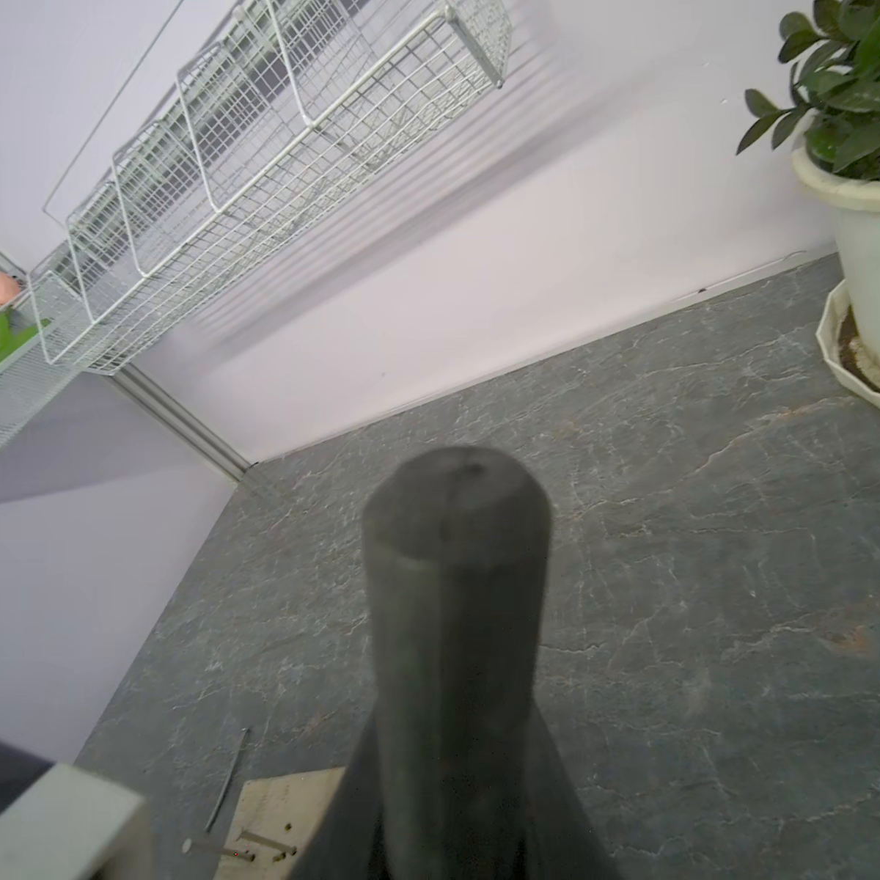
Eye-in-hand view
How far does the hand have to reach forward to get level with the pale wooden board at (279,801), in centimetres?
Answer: 13.1 centimetres
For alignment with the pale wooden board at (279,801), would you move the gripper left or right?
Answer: left
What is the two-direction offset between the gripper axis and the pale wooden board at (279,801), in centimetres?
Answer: left: 11.6 centimetres; down: 27.5 centimetres
